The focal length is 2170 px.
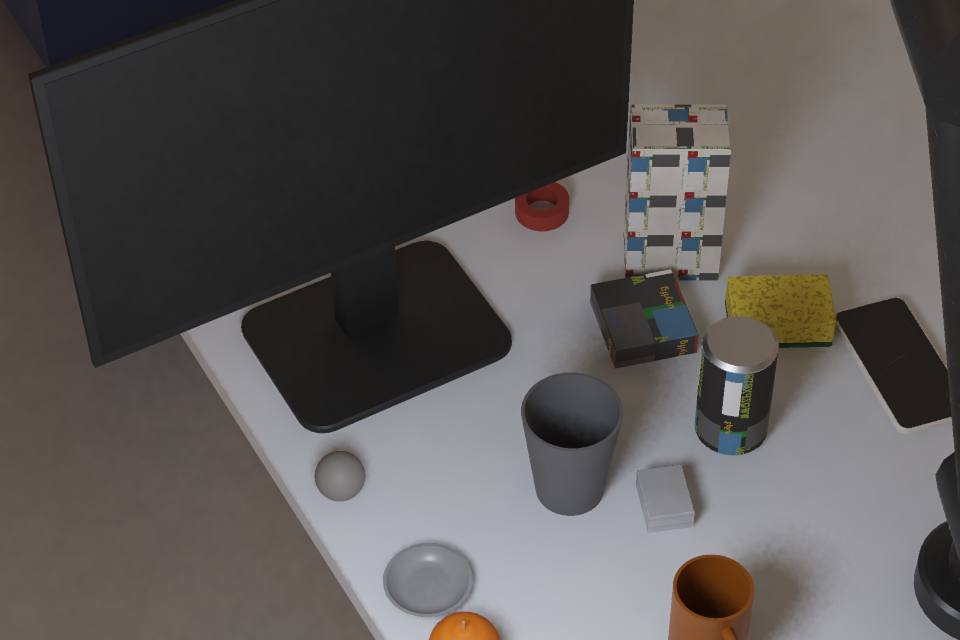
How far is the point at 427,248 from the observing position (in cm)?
212.1

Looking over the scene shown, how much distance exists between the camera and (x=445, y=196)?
196.5cm

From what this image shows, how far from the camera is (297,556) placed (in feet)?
8.66

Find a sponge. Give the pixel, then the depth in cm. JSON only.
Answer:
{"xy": [786, 306], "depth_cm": 202.8}

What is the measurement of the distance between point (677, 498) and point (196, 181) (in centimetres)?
49.8

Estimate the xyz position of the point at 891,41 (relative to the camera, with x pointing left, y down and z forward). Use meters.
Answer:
(-0.441, -0.299, 2.331)

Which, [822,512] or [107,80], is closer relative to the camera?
[107,80]

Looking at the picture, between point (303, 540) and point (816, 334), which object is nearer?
point (816, 334)

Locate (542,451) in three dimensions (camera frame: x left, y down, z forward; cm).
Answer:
(-5.3, 11.1, 184.2)

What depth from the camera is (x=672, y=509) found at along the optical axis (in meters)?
1.89

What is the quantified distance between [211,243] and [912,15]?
0.71 m

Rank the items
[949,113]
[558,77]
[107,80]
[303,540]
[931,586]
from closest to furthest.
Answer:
1. [949,113]
2. [107,80]
3. [931,586]
4. [558,77]
5. [303,540]

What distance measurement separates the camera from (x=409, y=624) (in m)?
1.84

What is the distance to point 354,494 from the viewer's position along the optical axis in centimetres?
191.0

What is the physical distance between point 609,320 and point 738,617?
0.38 metres

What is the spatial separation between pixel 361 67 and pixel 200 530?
1012 millimetres

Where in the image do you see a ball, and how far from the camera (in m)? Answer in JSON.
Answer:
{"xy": [339, 476], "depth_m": 1.897}

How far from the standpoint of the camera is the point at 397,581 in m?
1.86

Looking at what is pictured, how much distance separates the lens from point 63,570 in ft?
8.63
